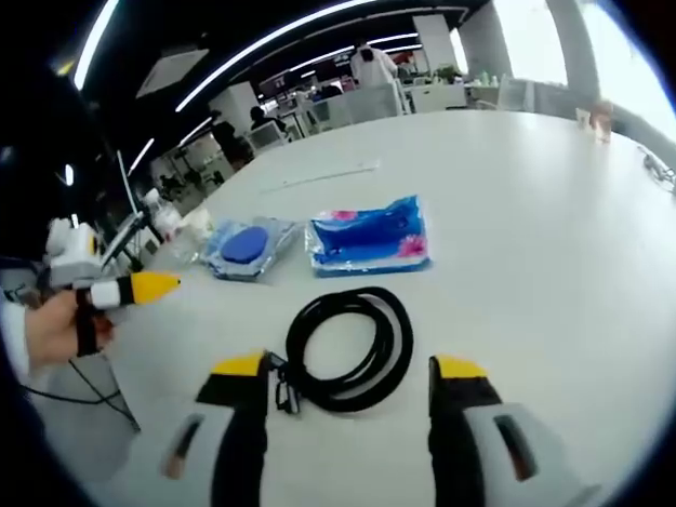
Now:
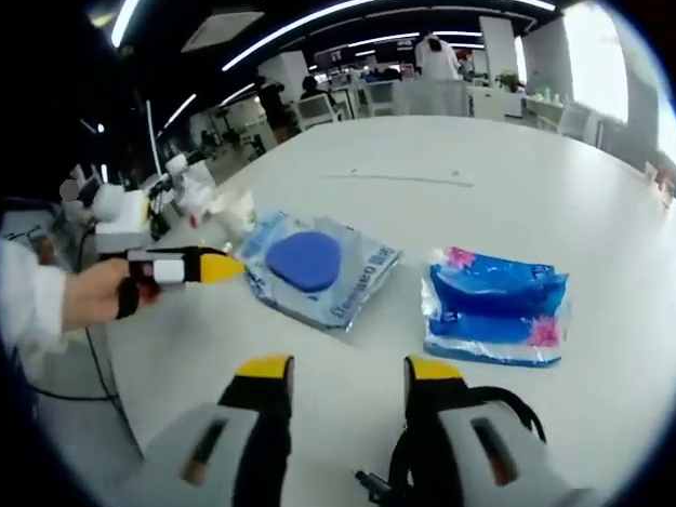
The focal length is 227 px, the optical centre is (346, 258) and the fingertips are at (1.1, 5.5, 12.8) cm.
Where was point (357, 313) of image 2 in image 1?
[269, 262]
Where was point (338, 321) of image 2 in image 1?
[257, 270]
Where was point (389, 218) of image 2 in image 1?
[304, 207]
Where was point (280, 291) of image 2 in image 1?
[229, 268]
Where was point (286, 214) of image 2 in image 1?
[233, 221]
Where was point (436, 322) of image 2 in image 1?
[321, 255]
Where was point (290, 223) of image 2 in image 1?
[236, 226]
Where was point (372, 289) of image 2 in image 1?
[278, 246]
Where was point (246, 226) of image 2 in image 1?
[205, 234]
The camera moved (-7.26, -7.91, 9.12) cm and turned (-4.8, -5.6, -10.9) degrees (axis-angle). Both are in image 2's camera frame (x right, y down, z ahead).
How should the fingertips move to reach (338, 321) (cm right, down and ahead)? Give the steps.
Match in image 1: (257, 270)
Lens distortion: small
With the camera's turn undone = (257, 270) rotated by (4.8, 5.6, 10.9) degrees = (283, 237)
Parallax in y = 237 - 321 = -84 px
Pixels from centre = 237 - 258 = -21 px
Depth = (focal length × move down - pixels from centre × move ahead) / parallax = (227 × (-7.91) - (-21) × 9.12) / (-84) = (-1795.57 - (-191.52)) / (-84) = -1604.05 / (-84) = 19.1 cm
Right of the camera ≈ -0.7 cm
Down from the camera ≈ 5.5 cm
Offset = (right, down, depth) - fingertips = (-0.7, 5.5, 19.1) - (1.1, 5.5, 12.8) = (-1.8, 0.0, 6.3) cm
Between the fingers? no
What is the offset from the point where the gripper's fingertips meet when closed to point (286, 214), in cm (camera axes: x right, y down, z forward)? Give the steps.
Match in image 1: (233, 221)
Lens distortion: too large to triangulate
Depth by eye ≈ 32.9 cm
Right of the camera ≈ -9.1 cm
Down from the camera ≈ -6.7 cm
Offset = (right, down, depth) - fingertips = (-9.1, -6.7, 32.9) - (1.1, 5.5, 12.8) = (-10.2, -12.2, 20.1) cm
Between the fingers? no
